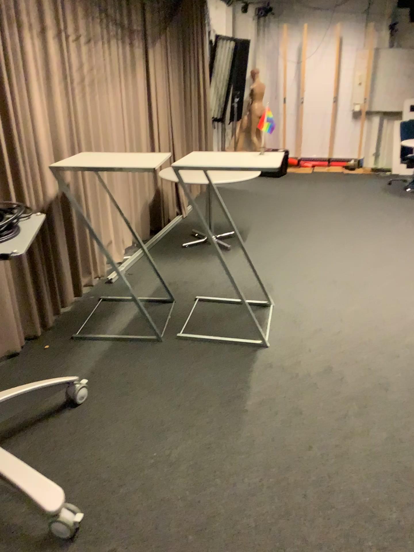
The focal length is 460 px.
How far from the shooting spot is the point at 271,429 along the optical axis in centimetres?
214

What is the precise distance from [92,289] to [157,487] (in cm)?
205

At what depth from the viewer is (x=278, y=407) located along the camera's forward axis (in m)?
2.28

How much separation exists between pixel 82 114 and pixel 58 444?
2288 millimetres

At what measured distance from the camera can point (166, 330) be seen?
3029mm

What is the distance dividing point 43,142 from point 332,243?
2.92 metres

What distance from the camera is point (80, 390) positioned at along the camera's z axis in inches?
91.1

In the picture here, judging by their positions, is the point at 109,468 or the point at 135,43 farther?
the point at 135,43

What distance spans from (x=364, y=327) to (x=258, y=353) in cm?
78

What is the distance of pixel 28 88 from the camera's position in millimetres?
2660

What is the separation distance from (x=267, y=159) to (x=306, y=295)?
1.37 metres

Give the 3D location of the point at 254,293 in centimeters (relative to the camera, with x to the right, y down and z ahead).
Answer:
(38, 18, 356)

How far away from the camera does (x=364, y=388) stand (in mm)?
2414

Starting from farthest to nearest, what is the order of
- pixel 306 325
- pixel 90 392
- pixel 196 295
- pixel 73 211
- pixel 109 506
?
1. pixel 196 295
2. pixel 73 211
3. pixel 306 325
4. pixel 90 392
5. pixel 109 506

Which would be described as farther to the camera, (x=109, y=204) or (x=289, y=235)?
(x=289, y=235)

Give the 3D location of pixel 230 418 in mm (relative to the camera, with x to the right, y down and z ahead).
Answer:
(120, 720, 2217)

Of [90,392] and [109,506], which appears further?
[90,392]

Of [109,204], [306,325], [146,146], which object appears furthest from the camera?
[146,146]

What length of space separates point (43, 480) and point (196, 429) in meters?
0.73

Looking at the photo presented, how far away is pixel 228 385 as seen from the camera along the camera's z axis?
2.46 meters

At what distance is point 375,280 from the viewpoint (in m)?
3.73

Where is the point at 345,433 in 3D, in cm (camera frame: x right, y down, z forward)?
(64, 75, 211)

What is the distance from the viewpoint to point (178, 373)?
2584 millimetres
